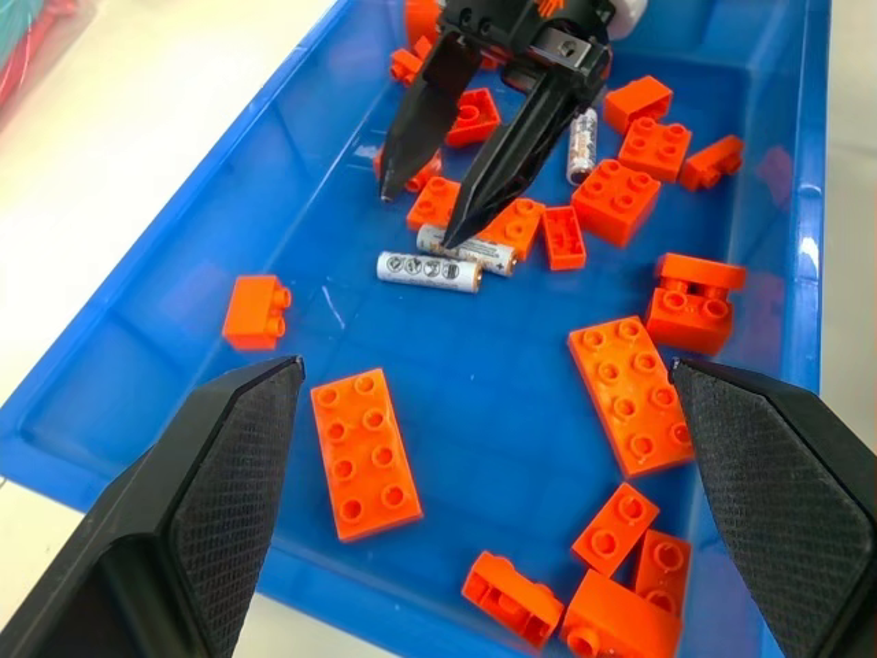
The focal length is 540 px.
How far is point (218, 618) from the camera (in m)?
0.066
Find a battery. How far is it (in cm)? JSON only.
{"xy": [498, 259], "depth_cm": 23.4}
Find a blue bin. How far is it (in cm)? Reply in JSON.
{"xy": [510, 455], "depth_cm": 20.2}
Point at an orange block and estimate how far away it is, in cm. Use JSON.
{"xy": [373, 492], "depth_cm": 18.9}
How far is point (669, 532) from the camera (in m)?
0.182
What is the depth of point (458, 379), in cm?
22.0
